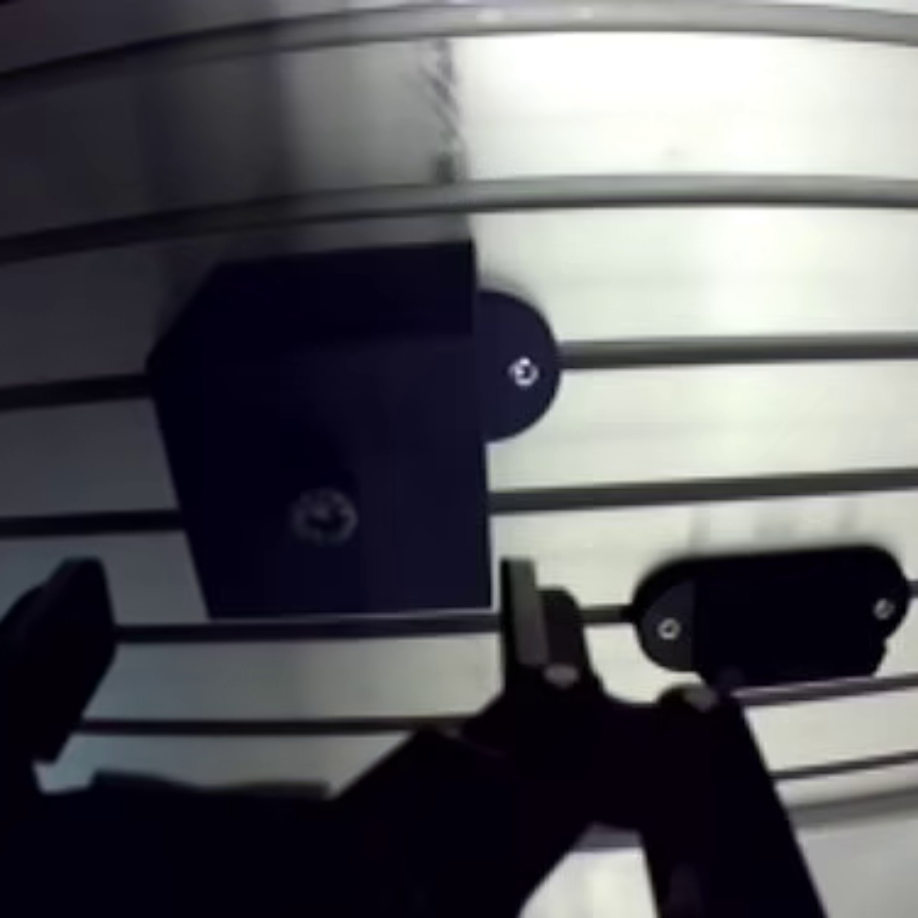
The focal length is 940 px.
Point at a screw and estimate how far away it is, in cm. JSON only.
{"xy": [325, 518], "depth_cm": 21.6}
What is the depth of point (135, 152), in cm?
23.9
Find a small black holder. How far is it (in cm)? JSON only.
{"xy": [347, 372], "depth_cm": 20.0}
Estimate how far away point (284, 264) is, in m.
0.248
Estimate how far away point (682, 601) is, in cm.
31.3
